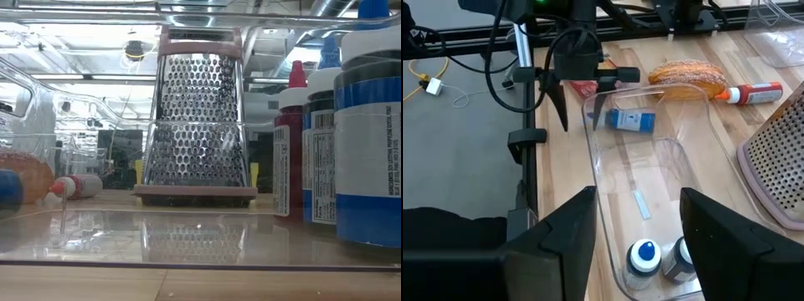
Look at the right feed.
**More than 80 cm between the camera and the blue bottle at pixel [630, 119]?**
No.

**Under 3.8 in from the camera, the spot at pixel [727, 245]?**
Yes.

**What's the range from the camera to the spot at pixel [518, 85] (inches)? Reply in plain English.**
The depth of the spot at pixel [518, 85] is 72.6 in.

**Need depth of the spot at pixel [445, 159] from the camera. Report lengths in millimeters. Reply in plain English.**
The range from the camera to the spot at pixel [445, 159] is 1495 mm.

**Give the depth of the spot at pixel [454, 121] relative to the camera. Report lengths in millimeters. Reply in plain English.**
The distance from the camera to the spot at pixel [454, 121] is 1659 mm.

